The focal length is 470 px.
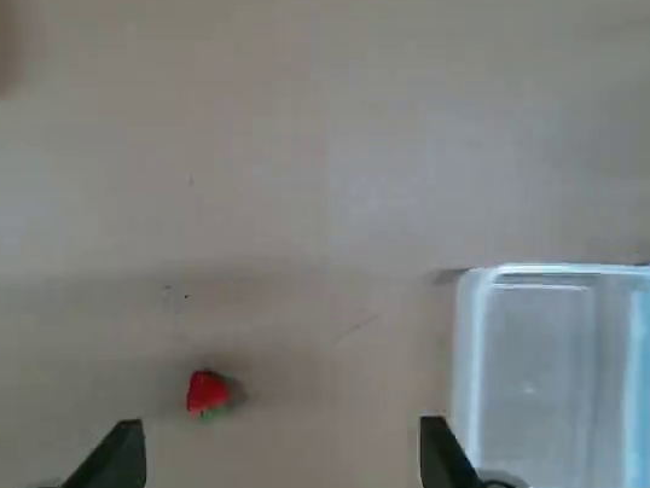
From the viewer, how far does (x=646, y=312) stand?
0.345m

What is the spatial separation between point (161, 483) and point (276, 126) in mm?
289

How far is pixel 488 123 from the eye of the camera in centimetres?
34.9

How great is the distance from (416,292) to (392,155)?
104 mm

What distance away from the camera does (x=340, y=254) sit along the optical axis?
1.151 ft

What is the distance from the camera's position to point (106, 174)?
13.67 inches

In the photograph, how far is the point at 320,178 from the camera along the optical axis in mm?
349

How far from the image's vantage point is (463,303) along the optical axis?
1.155 ft

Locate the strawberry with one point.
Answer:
[208,393]

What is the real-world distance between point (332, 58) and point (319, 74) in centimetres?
1.5

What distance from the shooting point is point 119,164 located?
0.347 m

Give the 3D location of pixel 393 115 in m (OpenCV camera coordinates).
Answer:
(0.050, -0.095, 0.348)

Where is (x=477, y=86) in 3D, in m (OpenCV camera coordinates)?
(0.112, -0.116, 0.348)

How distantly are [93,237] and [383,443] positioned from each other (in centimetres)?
27.1

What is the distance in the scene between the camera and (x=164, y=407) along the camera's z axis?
352 millimetres
